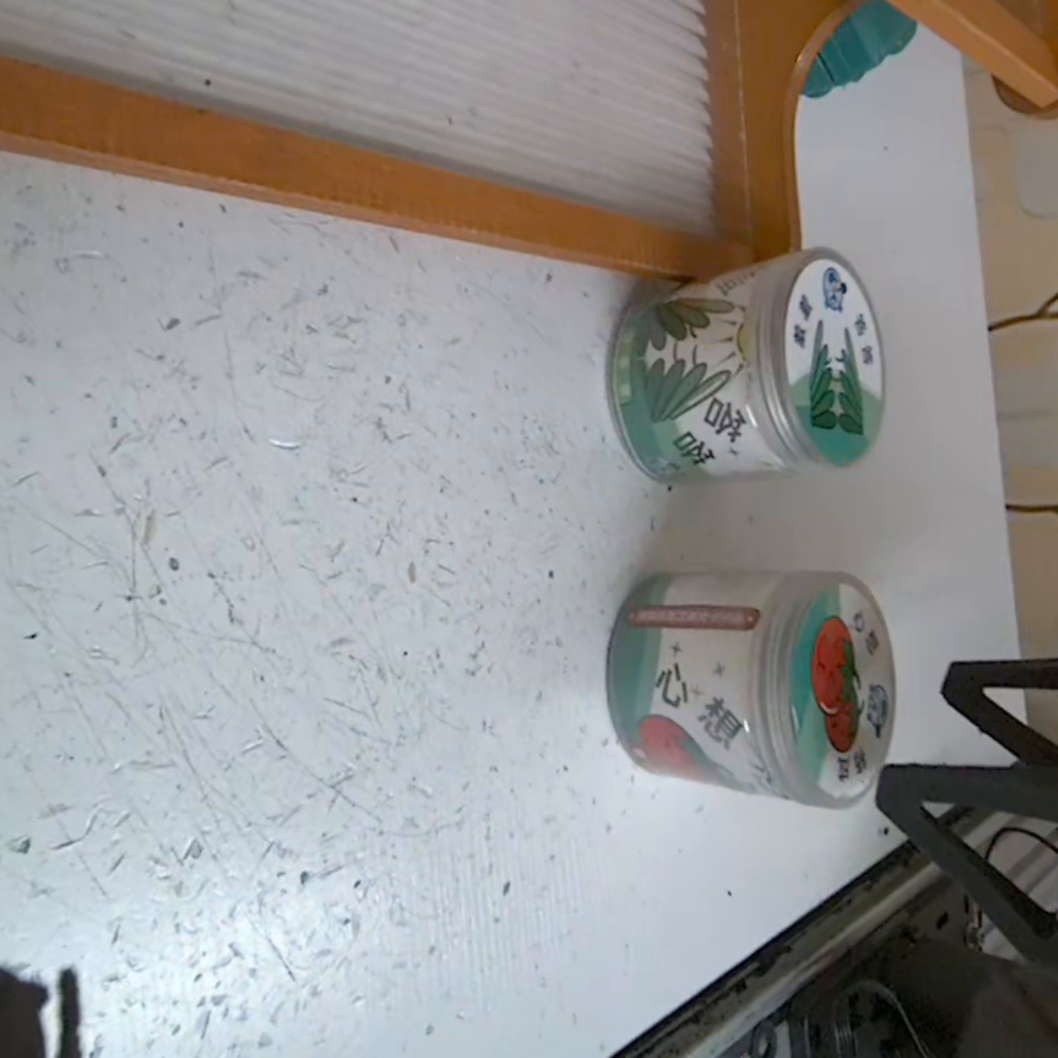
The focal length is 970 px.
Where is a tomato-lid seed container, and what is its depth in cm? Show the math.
Position in the image: (748, 657)
Opposite edges: (608, 688), (893, 688)
Size in the image = 893 − 608 = 285 px
True size ≈ 11.1 cm
Distance from the camera = focal length × true size / size in the image = 970 × 11.1 / 285 = 37.8 cm
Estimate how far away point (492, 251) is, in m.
0.38
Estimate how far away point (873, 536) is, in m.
0.56
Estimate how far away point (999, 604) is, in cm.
68.4
